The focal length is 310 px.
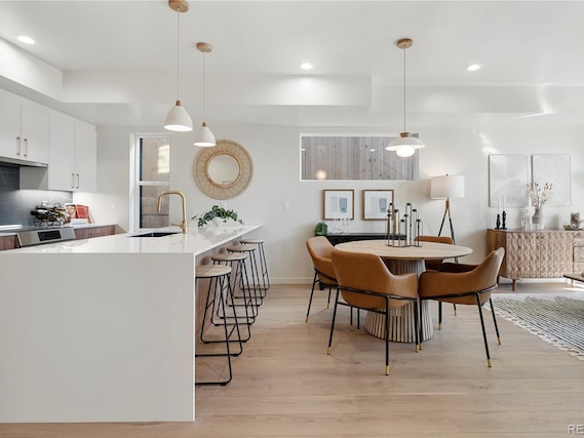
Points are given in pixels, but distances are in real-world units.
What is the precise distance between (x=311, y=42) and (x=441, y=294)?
7.87ft

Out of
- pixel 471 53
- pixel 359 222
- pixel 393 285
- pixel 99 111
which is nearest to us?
pixel 393 285

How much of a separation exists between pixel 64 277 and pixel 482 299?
262 cm

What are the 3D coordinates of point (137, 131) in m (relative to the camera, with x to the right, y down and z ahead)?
(-2.26, -1.28, 4.71)

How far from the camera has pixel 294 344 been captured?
2529 mm

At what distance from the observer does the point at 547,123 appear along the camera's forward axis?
4.32 metres

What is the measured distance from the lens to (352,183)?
15.3 ft

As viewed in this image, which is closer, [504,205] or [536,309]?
[536,309]

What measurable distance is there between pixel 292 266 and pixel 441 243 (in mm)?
2236

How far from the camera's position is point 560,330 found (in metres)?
2.71

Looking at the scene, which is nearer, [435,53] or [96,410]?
[96,410]

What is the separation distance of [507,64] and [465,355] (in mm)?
2955

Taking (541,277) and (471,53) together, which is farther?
(541,277)

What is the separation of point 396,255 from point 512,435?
1.14m

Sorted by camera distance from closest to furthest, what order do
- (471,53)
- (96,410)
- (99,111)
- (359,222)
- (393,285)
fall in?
1. (96,410)
2. (393,285)
3. (471,53)
4. (99,111)
5. (359,222)

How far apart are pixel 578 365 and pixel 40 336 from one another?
333 cm

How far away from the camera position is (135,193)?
15.9 ft

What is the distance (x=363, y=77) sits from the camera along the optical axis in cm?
350

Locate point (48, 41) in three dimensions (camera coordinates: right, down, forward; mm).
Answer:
(-2179, -1597, 2929)

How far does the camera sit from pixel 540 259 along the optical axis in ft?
13.4

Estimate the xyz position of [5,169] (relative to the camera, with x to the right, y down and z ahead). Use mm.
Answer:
(-3256, -563, 3739)

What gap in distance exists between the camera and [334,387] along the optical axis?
6.24 feet

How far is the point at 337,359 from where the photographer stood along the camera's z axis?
88.7 inches
